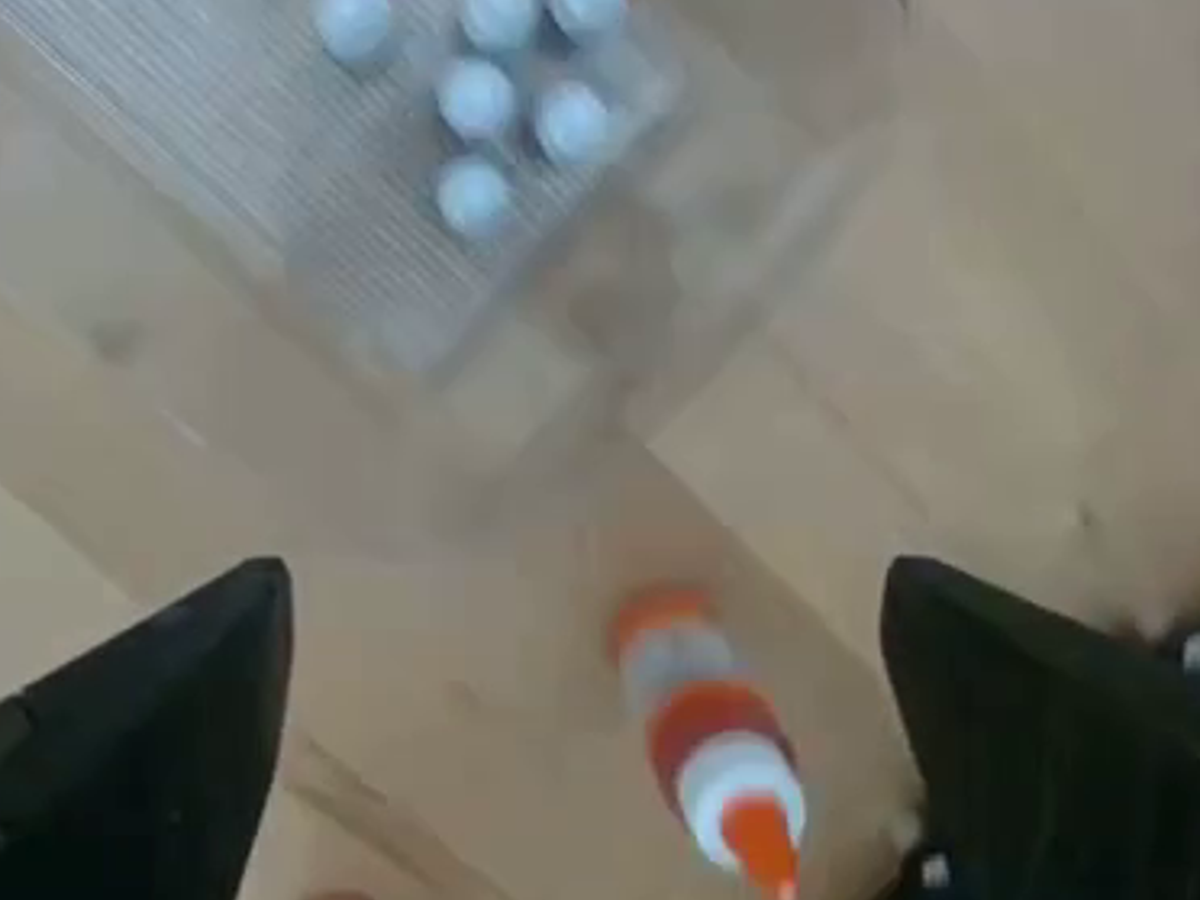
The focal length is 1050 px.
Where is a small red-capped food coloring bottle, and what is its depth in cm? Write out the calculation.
Pixel: (720, 753)
Edges: (659, 779), (776, 716)
Size in pixels = sqrt((776 - 659)**2 + (779 - 716)**2) = 133 px
True size ~ 3.2 cm
Depth = focal length * true size / size in pixels = 1050 * 3.2 / 133 = 25.3 cm
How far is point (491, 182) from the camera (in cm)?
28.5
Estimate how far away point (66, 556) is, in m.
0.306
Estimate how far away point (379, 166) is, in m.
0.286
